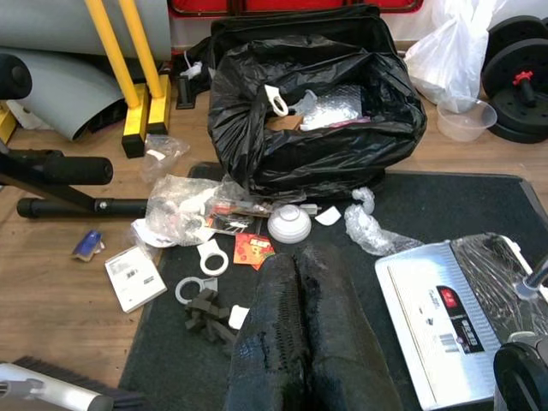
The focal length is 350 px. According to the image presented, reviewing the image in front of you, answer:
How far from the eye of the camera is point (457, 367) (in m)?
0.573

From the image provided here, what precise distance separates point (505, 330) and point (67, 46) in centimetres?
122.6

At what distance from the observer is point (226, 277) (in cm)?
77.6

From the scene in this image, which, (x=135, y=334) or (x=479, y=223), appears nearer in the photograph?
(x=135, y=334)

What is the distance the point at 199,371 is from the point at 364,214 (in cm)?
48.6

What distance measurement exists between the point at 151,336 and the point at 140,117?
0.682m

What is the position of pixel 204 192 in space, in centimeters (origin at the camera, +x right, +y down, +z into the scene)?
(-19.7, -3.6, 90.3)

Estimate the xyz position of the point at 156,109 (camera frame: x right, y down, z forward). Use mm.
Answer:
(-397, -310, 1104)

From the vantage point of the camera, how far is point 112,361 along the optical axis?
67.9cm

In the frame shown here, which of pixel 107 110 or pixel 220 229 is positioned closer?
pixel 220 229

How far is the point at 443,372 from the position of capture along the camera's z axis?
22.73 inches

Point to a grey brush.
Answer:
[47,399]

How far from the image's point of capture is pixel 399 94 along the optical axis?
83.6 cm

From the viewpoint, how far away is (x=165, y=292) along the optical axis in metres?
0.758

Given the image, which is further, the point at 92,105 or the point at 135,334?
the point at 92,105

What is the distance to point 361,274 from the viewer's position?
0.781 m

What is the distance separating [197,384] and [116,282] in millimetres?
291

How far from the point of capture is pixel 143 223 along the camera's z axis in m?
0.825
